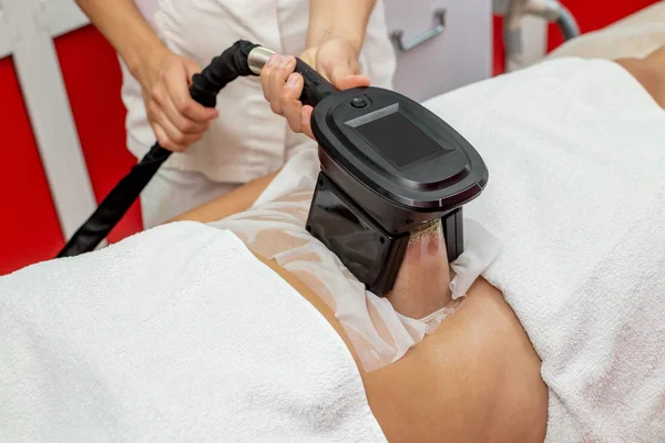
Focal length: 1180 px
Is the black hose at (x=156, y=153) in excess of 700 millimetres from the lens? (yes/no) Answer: Yes.
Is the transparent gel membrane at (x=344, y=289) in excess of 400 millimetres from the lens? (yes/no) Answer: Yes.
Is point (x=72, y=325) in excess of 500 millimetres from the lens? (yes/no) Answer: Yes.
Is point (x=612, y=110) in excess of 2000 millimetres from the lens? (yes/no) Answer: No.
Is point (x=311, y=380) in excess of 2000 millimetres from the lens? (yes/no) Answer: No.
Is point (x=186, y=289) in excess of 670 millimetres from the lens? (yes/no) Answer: Yes.
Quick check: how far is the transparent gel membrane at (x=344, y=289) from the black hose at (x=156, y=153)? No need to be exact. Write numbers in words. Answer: Three hundred twenty-seven millimetres.
